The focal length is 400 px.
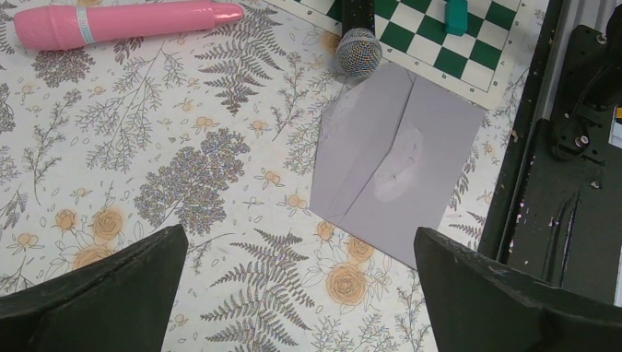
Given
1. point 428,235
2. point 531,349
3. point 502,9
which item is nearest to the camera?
point 531,349

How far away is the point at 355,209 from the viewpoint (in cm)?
41.4

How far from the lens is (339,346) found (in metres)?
0.364

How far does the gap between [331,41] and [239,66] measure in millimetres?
118

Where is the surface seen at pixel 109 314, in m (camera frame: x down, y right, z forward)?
(0.033, -0.048, 0.091)

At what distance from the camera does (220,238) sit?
385mm

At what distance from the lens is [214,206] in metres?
0.395

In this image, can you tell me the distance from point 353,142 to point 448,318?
337mm

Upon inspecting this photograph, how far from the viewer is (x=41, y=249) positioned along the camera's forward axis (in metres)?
0.358

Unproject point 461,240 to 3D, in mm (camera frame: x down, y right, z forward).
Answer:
(69, 158, 418)

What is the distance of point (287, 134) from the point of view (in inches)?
17.18

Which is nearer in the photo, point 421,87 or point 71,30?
point 71,30

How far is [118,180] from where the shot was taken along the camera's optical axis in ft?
1.284

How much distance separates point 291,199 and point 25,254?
0.254 meters

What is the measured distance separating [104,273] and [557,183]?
494mm

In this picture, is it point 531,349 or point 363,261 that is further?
point 363,261

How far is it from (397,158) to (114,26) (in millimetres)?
339

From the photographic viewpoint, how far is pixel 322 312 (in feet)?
1.223

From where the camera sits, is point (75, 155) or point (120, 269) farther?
point (75, 155)

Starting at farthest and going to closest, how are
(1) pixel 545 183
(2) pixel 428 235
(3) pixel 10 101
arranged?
(1) pixel 545 183, (3) pixel 10 101, (2) pixel 428 235

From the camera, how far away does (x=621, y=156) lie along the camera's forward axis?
0.482 meters

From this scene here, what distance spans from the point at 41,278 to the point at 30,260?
0.021 metres

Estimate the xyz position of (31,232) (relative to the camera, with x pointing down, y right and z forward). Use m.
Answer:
(0.053, -0.263, 0.362)
